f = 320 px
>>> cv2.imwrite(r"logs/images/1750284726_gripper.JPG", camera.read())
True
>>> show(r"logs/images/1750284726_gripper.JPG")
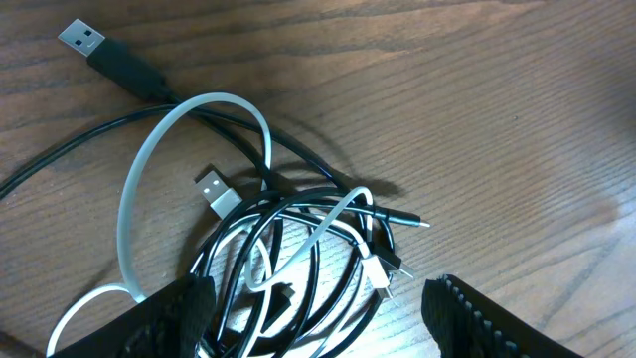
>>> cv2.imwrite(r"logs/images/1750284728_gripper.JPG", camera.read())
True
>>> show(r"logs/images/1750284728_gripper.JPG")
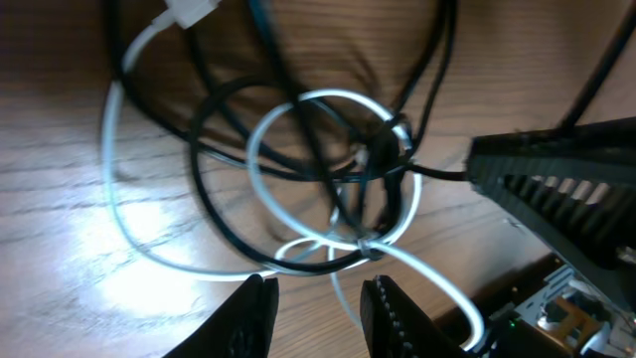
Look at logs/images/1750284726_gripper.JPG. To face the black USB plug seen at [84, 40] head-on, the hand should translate 0.10 metres left and 0.07 metres up.
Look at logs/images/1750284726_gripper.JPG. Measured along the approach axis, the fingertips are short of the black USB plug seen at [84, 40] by 0.08 metres.
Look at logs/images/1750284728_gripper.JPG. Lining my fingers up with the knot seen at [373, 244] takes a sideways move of 0.03 metres right.
